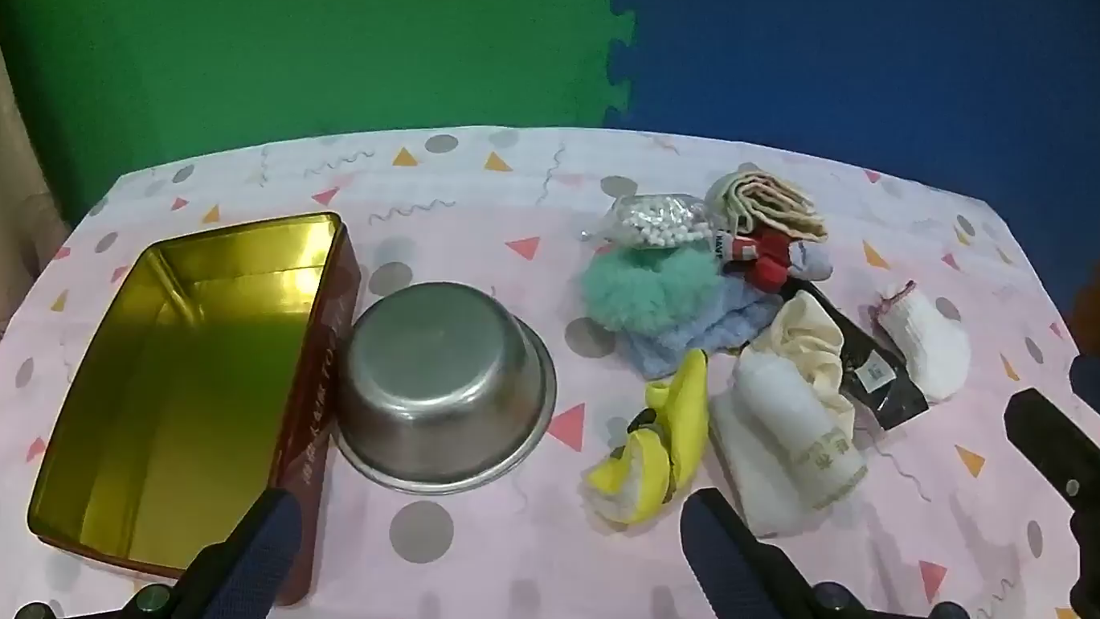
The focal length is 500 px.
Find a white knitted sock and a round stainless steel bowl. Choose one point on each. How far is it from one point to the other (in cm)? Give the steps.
White knitted sock: pixel (911, 311), depth ≈ 24.5 cm
Round stainless steel bowl: pixel (447, 387), depth ≈ 23.1 cm
Difference in the image plane ≈ 30.8 cm
Depth difference = 24.5 - 23.1 = 1.4 cm
Straight-line distance = √(difference in the image plane² + depth difference²) = √(30.8² + 1.4²) = 30.8 cm
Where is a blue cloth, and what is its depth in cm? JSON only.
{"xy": [737, 311], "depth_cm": 27.3}
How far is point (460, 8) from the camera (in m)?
0.370
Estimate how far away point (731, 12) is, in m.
0.332
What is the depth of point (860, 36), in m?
0.304
